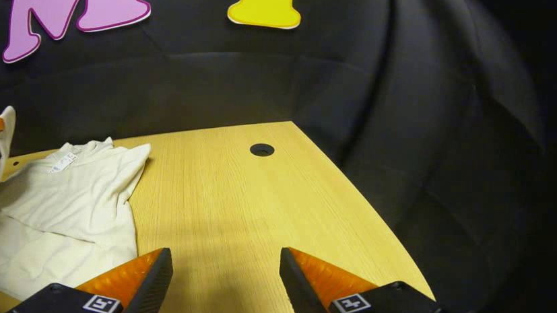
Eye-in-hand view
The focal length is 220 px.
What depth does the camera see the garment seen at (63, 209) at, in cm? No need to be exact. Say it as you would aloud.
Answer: Twenty-two centimetres
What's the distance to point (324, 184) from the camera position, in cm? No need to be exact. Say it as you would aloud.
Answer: Forty-one centimetres
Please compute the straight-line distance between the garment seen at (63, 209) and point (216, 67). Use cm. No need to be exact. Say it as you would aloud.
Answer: Forty-six centimetres
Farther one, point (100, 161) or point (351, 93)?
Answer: Point (351, 93)
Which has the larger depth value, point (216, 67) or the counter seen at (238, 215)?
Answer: Point (216, 67)
